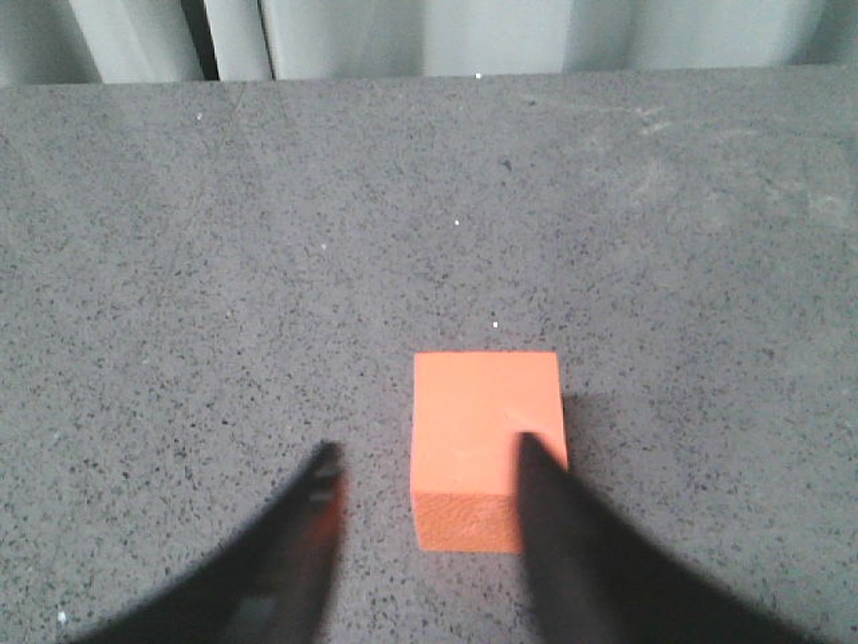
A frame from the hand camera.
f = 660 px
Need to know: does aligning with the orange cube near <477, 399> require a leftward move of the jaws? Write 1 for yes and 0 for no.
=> 0
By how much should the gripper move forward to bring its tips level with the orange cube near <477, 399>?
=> Approx. 135 millimeters.
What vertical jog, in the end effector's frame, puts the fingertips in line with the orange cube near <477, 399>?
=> Down: 56 millimeters.
